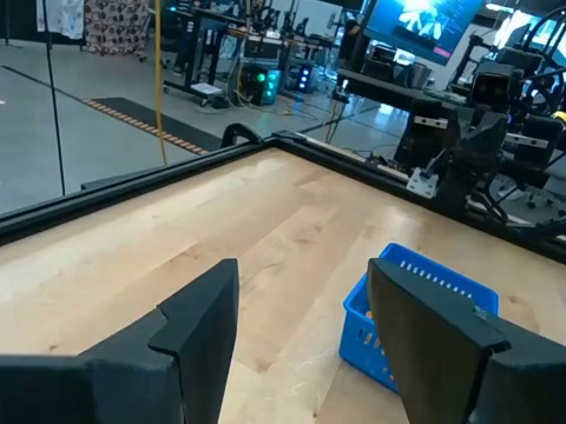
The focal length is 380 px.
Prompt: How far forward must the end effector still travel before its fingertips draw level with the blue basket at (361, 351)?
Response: 14.9cm or so.

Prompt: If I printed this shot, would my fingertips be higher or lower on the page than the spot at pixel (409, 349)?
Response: The fingertips are higher in the shot.

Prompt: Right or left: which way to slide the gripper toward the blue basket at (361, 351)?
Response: My answer: right.

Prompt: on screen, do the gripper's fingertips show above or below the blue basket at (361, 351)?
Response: In the shot, the gripper's fingertips are above the blue basket at (361, 351).

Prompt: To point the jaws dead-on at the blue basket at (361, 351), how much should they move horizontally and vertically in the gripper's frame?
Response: It's 6.2cm to the right and 14.7cm down.

